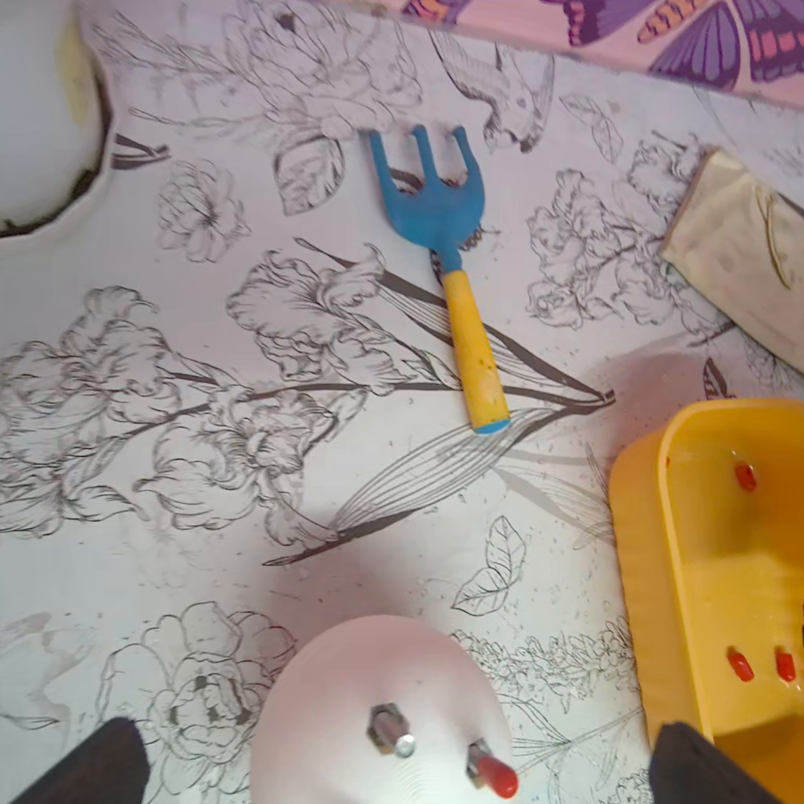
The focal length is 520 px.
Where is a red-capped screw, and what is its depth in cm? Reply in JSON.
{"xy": [490, 770], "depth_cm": 18.6}
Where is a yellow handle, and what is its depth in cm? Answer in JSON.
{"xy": [469, 337], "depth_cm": 34.1}
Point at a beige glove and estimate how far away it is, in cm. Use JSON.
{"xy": [743, 246], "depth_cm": 45.2}
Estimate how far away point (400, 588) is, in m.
0.318
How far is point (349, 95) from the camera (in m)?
0.373
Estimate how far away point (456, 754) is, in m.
0.195
